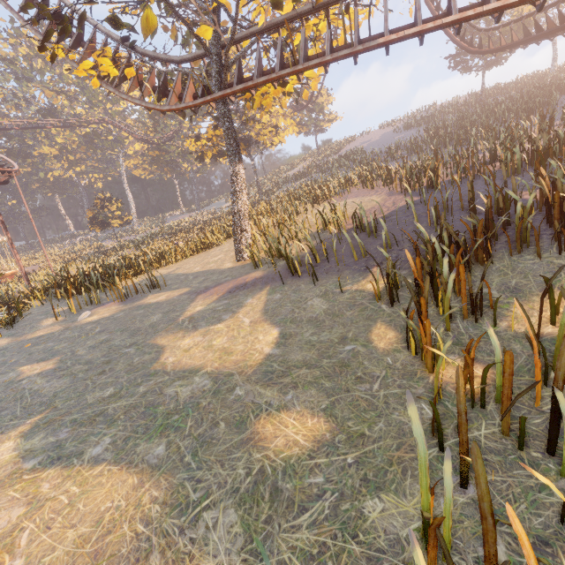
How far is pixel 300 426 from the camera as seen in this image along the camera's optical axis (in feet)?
11.3

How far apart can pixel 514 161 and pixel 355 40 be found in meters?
7.18

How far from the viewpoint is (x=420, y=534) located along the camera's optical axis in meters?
2.19

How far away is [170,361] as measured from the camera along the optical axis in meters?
5.61

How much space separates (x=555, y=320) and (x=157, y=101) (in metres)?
15.9

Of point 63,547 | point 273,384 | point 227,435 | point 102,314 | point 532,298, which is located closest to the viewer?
point 63,547

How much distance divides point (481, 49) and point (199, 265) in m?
27.6

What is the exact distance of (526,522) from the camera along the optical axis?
7.04 feet

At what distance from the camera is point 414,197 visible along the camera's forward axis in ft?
39.7

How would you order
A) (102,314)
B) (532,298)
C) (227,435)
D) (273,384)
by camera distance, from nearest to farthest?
(227,435) < (273,384) < (532,298) < (102,314)

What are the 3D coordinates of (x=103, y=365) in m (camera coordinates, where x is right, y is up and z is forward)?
(-3.78, -1.75, 5.98)

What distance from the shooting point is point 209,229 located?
88.9ft

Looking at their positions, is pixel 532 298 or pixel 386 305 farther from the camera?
pixel 386 305

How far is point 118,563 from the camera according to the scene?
2.35m

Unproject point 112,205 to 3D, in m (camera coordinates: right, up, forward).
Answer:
(-23.84, 10.83, 39.62)

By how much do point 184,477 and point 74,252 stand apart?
53.5m

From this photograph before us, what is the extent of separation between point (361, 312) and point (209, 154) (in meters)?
29.4

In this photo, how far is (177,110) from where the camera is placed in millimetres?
11758

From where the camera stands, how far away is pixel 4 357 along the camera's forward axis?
25.4 ft

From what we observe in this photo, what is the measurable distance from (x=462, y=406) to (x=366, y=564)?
1371mm

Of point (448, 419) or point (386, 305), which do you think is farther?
point (386, 305)

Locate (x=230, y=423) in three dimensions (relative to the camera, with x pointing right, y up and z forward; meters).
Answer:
(-0.67, -1.84, 3.69)

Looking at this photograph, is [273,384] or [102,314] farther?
[102,314]
